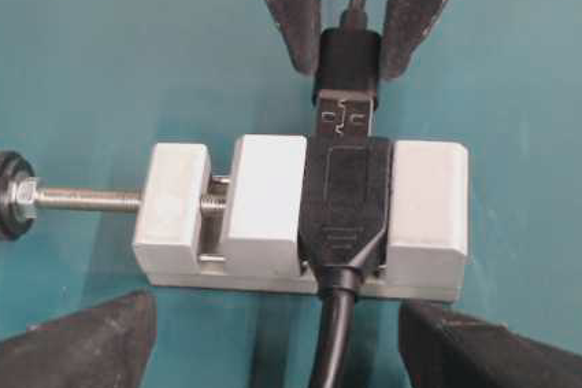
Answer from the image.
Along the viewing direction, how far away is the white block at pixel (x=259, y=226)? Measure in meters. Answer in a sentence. The white block at pixel (x=259, y=226) lies at roughly 0.169 m from the camera.
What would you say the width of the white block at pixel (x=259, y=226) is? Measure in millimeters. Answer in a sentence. To grasp the white block at pixel (x=259, y=226), the gripper must open about 14 mm.
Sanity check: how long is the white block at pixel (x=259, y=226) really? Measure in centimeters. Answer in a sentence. The object referred to as the white block at pixel (x=259, y=226) is roughly 2.9 cm long.
